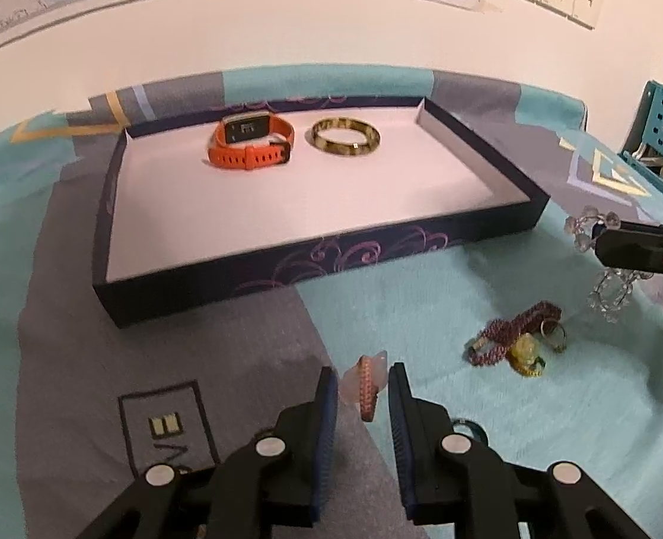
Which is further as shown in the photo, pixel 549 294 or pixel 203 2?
pixel 203 2

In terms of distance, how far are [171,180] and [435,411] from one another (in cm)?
24.6

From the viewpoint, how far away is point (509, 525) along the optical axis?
48mm

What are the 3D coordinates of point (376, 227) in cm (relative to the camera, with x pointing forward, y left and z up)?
(19.0, -2.3, 2.2)

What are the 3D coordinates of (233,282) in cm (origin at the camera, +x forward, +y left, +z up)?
(17.9, 4.9, -0.6)

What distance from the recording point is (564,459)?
0.132 meters

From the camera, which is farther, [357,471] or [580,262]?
[580,262]

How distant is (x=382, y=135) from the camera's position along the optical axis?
0.332 metres

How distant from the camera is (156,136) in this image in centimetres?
27.6

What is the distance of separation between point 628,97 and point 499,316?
81.8 centimetres

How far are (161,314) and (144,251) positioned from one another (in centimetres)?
5.2

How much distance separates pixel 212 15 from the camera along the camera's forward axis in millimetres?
288

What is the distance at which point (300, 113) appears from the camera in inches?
12.45

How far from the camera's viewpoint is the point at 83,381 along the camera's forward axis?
0.143 m

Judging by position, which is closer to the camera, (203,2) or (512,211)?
(512,211)

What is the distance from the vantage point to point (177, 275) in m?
0.160

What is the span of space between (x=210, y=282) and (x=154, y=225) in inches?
3.21
